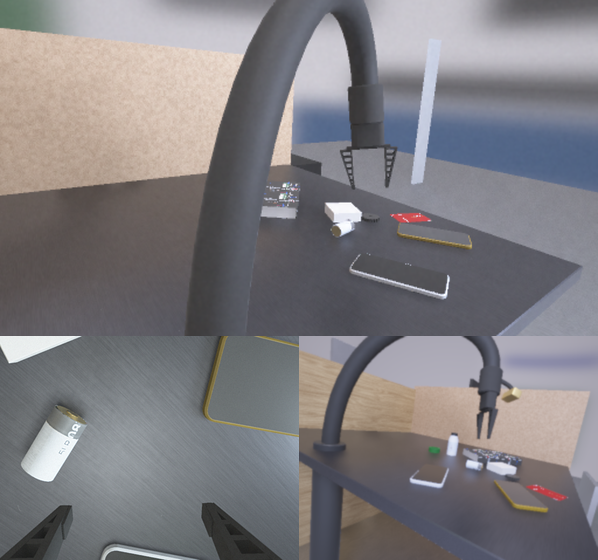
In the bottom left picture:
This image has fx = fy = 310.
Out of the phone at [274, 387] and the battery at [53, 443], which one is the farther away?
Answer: the phone
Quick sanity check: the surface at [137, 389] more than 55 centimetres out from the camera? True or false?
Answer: false
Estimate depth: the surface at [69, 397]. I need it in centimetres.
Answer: about 22.7 centimetres
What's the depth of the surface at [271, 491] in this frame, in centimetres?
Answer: about 28.5 centimetres
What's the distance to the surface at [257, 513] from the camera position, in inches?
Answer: about 11.4 inches
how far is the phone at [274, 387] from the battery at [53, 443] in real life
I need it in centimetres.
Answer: about 17.5 centimetres
